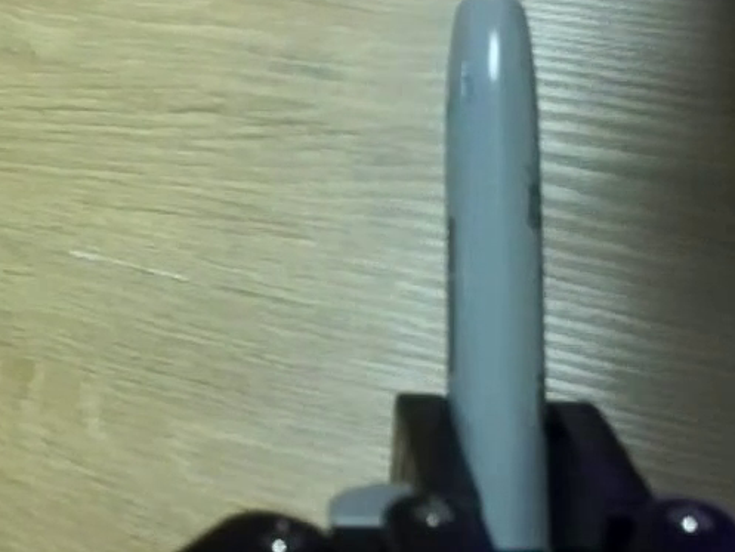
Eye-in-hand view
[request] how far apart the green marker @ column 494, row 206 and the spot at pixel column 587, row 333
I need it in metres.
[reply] 0.148 meters
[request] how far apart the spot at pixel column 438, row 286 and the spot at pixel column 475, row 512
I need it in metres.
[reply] 0.193 meters
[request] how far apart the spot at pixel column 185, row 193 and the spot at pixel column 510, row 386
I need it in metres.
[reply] 0.209 meters
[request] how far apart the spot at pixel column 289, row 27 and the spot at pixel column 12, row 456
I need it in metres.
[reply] 0.167 meters
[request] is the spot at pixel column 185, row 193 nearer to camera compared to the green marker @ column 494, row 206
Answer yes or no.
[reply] No
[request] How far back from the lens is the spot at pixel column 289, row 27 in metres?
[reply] 0.370 meters
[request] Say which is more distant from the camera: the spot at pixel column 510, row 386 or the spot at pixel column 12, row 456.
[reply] The spot at pixel column 12, row 456
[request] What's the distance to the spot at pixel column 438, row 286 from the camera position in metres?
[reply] 0.321 meters
